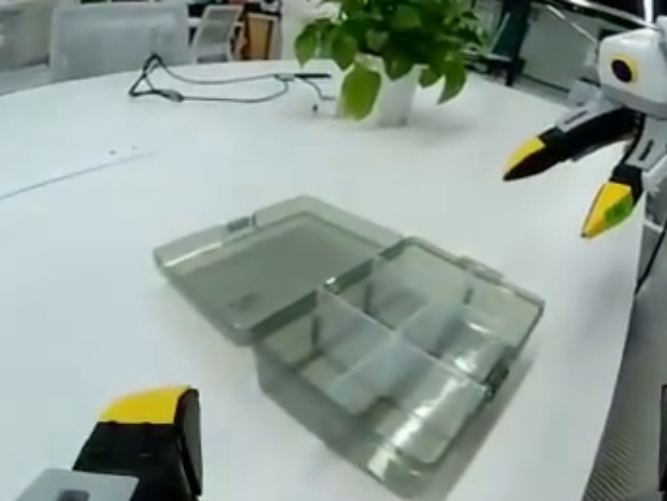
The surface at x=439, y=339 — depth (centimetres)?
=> It's 27.8 centimetres away.
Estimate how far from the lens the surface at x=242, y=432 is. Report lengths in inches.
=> Roughly 8.1 inches.
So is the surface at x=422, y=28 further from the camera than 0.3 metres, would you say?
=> Yes
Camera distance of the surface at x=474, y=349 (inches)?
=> Somewhere near 10.6 inches.
